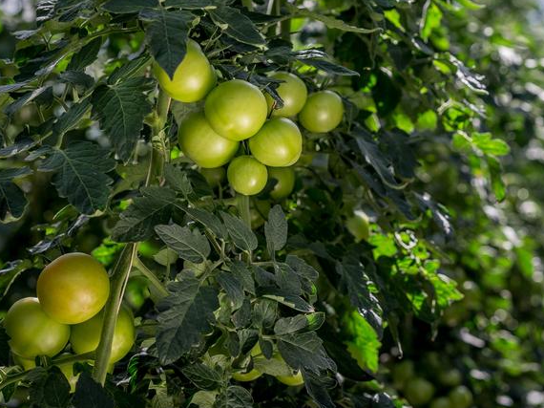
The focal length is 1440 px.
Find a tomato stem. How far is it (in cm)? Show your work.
Location: (114, 311)
Edge pixels: (98, 383), (129, 244)
Span in the image = √((129 - 98)² + (383 - 244)²) = 142 px
Real span ≈ 13.7 cm
Distance from the camera = focal length × real span / span in the image = 1440 × 13.7 / 142 = 138.9 cm
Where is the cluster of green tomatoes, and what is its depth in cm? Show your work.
Location: (246, 122)
Edge pixels: (158, 84), (326, 132)
Span in the image = √((326 - 158)² + (132 - 84)²) = 175 px
Real span ≈ 17.2 cm
Distance from the camera = focal length × real span / span in the image = 1440 × 17.2 / 175 = 141.5 cm
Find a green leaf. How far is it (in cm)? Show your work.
Location: (184, 316)
Edge pixels: (165, 364), (198, 280)
Span in the image = √((198 - 165)² + (364 - 280)²) = 90 px
Real span ≈ 8.1 cm
Distance from the camera = focal length × real span / span in the image = 1440 × 8.1 / 90 = 129.6 cm
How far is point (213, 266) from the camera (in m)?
1.352
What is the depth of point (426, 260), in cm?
179.2
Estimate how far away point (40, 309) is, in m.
1.371
